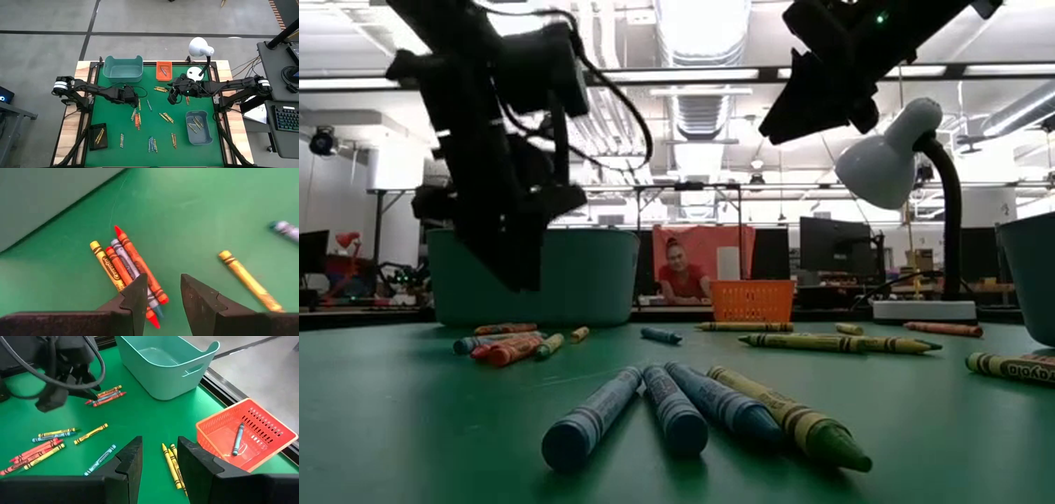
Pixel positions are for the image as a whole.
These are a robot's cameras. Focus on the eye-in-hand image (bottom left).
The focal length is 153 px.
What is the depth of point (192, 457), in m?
0.079
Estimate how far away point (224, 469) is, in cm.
6.3
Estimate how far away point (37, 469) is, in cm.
29.2
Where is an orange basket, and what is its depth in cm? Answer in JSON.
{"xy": [243, 436], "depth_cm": 33.1}
